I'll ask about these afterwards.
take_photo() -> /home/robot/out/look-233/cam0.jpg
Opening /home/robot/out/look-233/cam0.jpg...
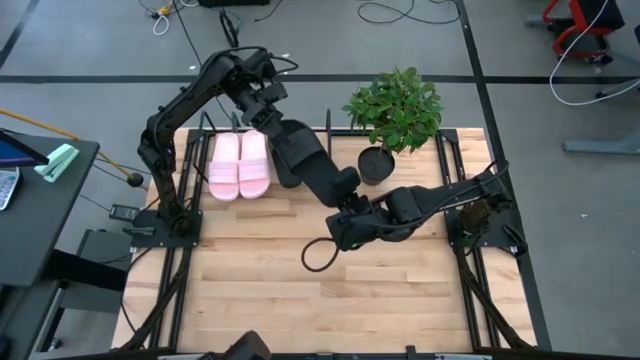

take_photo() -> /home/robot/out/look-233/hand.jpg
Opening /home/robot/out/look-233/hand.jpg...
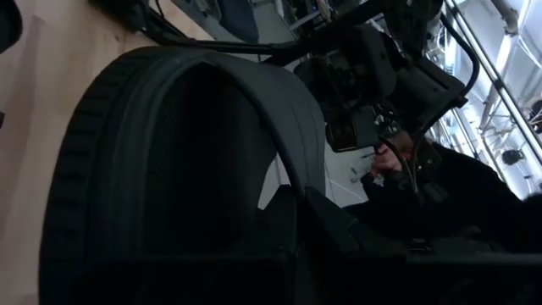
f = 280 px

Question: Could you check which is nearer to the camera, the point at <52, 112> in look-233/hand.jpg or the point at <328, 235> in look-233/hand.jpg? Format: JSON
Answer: {"answer": "point at <328, 235> in look-233/hand.jpg"}

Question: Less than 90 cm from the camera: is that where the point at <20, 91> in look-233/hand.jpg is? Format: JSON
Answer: {"answer": true}

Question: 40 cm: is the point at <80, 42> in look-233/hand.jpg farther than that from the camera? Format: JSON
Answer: {"answer": true}

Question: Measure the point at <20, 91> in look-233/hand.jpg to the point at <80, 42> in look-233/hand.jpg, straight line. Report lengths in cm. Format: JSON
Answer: {"answer_cm": 15.5}

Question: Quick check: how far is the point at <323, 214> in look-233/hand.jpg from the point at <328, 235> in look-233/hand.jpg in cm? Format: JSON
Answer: {"answer_cm": 1.1}

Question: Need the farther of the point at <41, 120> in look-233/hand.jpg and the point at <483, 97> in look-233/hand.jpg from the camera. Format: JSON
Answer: {"answer": "point at <483, 97> in look-233/hand.jpg"}

